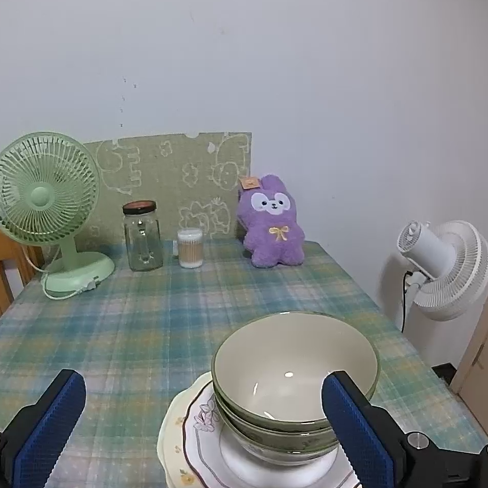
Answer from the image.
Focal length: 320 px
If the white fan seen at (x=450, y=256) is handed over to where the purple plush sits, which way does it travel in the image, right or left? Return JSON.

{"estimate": "left"}

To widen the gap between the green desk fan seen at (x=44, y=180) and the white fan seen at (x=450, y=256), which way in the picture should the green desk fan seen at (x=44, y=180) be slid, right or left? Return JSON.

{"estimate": "left"}

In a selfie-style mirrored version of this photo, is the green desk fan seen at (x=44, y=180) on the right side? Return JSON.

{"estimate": "yes"}

